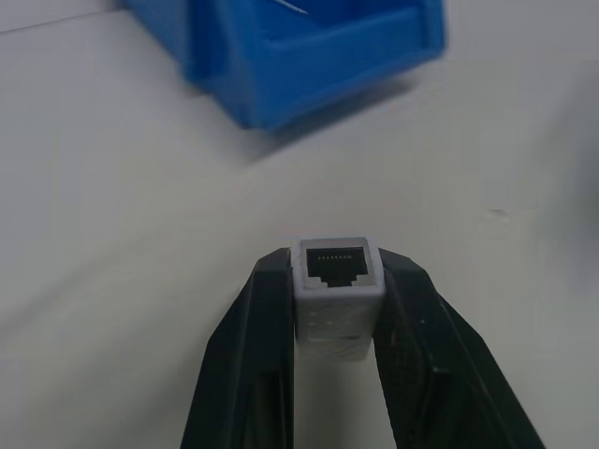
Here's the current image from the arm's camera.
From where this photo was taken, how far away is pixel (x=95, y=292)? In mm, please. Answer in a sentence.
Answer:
Pixel (x=95, y=292) appears at a camera distance of 115 mm.
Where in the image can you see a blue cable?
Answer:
I don't see the blue cable anywhere in the frame.
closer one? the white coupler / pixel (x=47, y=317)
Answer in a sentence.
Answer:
Of the white coupler and pixel (x=47, y=317), the one in front from the camera's view is the white coupler.
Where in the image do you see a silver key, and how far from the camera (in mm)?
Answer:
The camera can't see the silver key from here.
